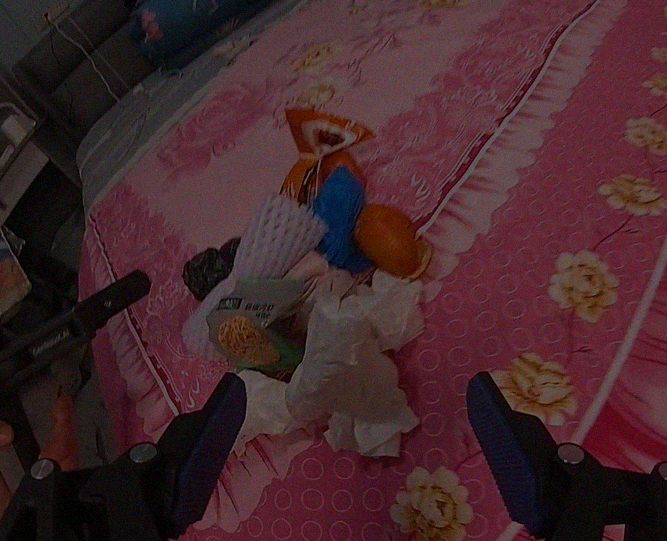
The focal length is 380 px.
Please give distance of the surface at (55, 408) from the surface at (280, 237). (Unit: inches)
8.0 inches
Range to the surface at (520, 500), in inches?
2.7 inches
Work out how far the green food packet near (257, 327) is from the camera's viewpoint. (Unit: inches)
9.1 inches
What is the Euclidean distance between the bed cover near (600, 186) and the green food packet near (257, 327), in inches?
10.7 inches
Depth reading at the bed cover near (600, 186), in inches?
9.2 inches
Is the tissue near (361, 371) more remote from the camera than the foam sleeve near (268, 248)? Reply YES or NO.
NO
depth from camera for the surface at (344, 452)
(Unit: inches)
8.7 inches
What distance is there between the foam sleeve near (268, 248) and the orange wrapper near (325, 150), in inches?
4.9 inches
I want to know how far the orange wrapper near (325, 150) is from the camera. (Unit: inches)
13.3 inches
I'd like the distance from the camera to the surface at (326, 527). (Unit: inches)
7.6 inches
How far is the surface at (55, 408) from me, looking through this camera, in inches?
7.4 inches
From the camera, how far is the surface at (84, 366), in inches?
48.7 inches
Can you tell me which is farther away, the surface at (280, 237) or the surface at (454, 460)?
the surface at (280, 237)
